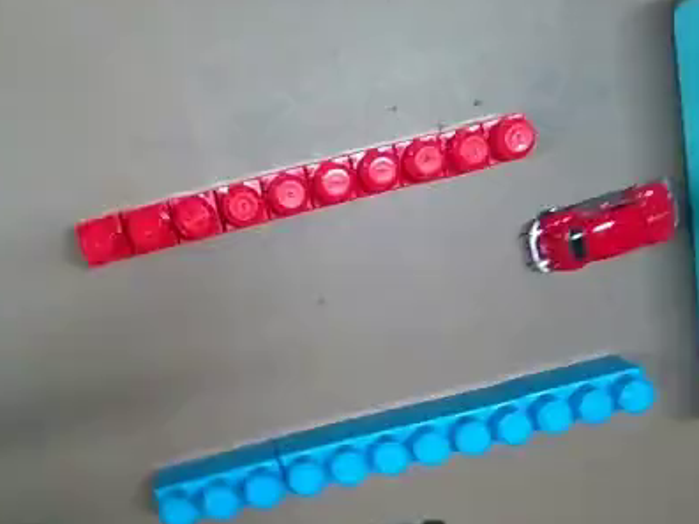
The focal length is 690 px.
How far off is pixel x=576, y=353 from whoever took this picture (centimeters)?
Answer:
56.4
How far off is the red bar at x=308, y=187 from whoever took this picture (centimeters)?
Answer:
46.0
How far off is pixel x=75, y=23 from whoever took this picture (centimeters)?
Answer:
45.9
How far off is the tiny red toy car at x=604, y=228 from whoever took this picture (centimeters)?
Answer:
51.9
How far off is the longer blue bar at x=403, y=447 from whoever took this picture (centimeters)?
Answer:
49.8
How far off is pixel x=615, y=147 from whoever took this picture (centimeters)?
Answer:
54.5
